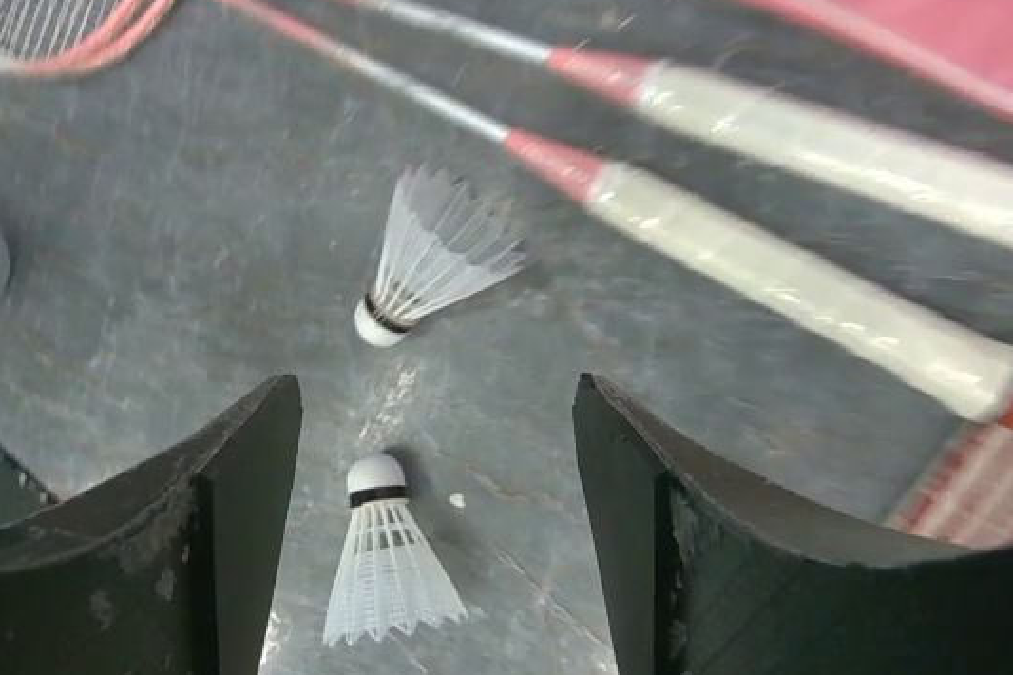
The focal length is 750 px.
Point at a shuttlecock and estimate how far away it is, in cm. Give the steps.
Location: (394, 584)
Edges: (358, 463), (395, 628)
Size in pixels = √((395 − 358)² + (628 − 463)²) = 169 px
True size ≈ 7.2 cm
Distance = focal length × true size / size in pixels = 750 × 7.2 / 169 = 32.0 cm
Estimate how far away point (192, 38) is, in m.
0.398
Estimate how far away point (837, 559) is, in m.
0.062
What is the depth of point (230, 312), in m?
0.389
